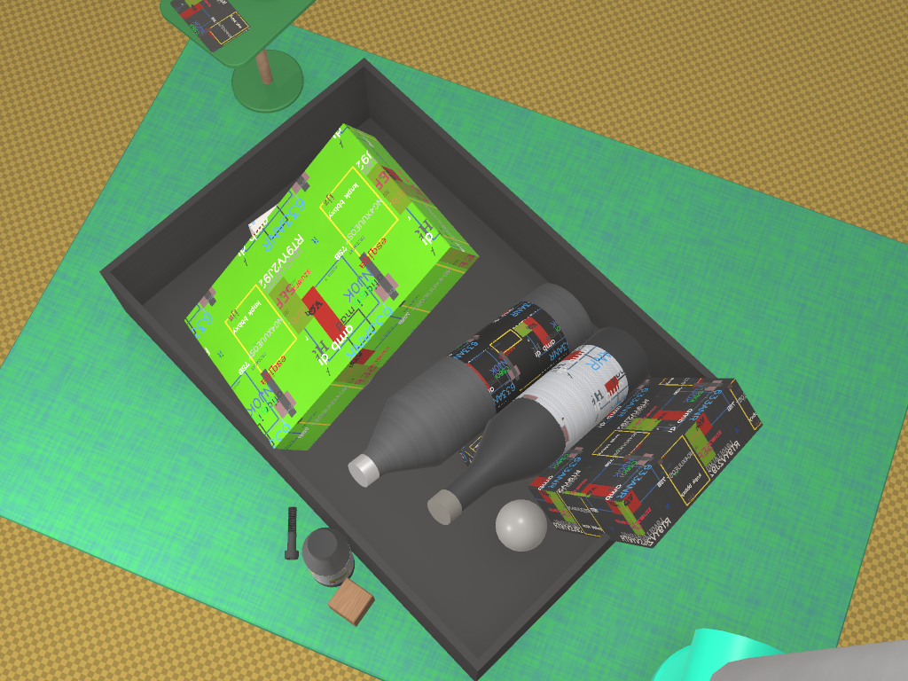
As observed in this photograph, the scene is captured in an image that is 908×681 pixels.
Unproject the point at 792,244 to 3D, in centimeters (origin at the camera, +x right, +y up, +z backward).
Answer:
(41.6, 11.8, -151.3)

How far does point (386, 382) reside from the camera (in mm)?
1446

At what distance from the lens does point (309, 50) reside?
1610 mm

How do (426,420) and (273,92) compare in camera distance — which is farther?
(273,92)

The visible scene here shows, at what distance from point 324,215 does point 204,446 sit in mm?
321

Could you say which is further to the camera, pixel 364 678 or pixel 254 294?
pixel 364 678

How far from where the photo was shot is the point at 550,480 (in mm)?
1317

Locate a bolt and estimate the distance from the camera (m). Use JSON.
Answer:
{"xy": [292, 536], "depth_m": 1.372}

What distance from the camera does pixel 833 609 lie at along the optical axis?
1357 millimetres

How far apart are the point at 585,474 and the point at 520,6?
1.377 m

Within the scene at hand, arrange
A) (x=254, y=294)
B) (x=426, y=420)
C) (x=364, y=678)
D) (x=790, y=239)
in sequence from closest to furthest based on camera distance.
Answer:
1. (x=426, y=420)
2. (x=254, y=294)
3. (x=790, y=239)
4. (x=364, y=678)

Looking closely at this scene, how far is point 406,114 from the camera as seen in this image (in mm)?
1466

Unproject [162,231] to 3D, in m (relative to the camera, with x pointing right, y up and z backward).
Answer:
(-0.329, 0.123, -1.391)

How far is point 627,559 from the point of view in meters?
1.376

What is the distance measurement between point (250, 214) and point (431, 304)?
0.355 m

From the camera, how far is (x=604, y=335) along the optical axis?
4.378 ft

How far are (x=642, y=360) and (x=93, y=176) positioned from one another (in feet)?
4.350

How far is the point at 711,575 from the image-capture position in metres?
1.370
